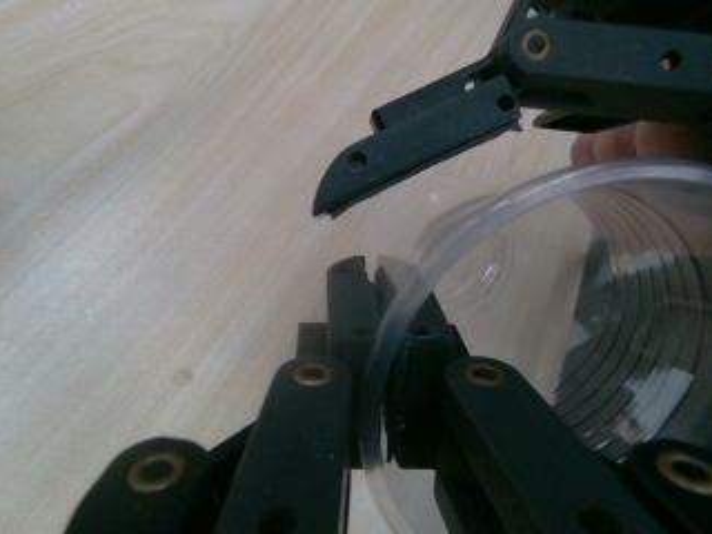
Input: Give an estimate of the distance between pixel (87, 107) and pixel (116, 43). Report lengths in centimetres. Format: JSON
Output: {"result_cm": 3.7}
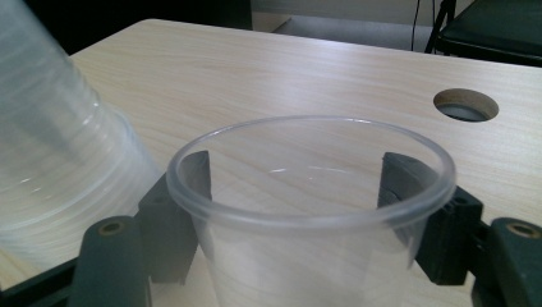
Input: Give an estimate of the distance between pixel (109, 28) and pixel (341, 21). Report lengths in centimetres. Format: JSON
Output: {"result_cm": 137.2}
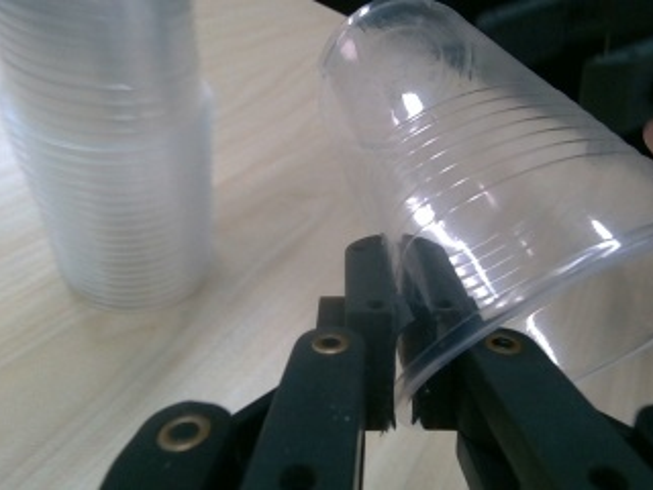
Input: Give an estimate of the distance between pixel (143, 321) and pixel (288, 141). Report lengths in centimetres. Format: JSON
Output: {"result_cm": 17.4}
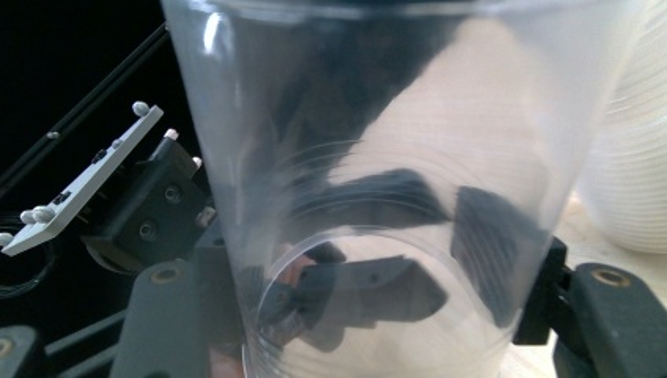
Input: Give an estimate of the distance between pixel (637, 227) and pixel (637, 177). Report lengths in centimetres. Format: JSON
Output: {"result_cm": 3.9}
